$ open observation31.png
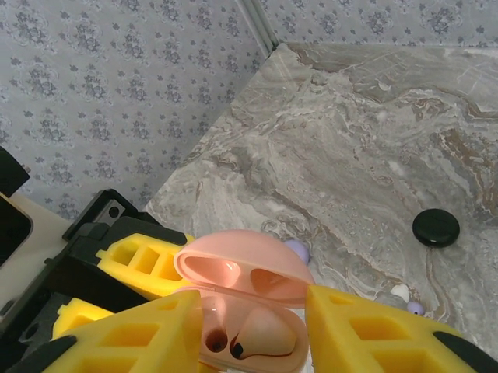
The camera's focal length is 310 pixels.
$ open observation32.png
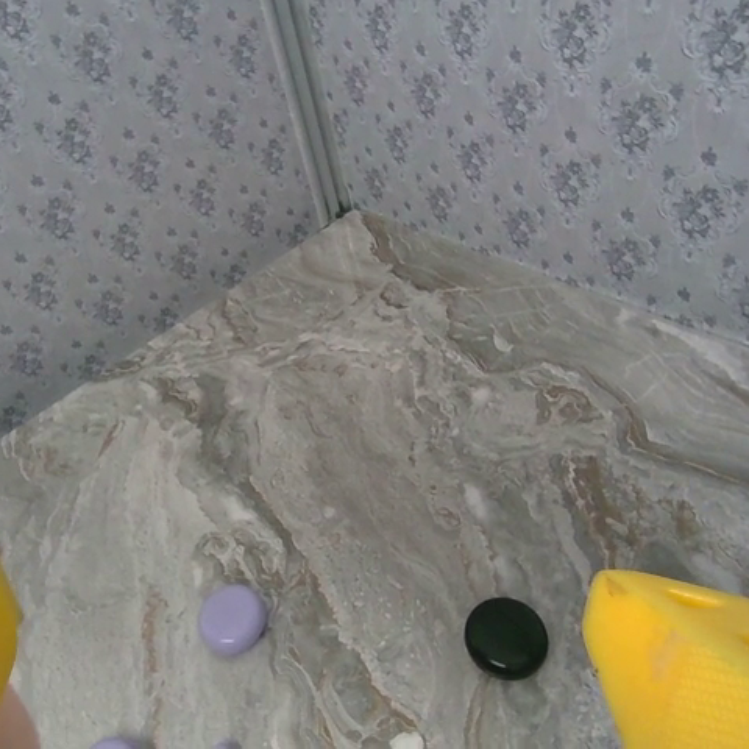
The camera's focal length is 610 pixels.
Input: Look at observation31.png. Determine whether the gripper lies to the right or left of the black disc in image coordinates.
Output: left
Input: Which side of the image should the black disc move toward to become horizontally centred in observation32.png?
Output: left
